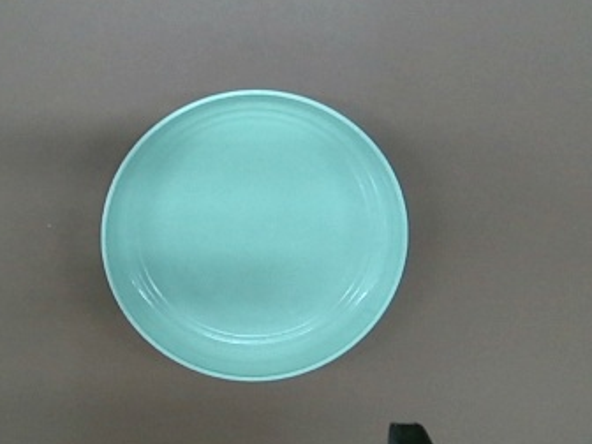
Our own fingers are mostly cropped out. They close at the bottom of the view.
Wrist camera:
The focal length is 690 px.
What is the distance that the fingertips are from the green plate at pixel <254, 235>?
0.301 m
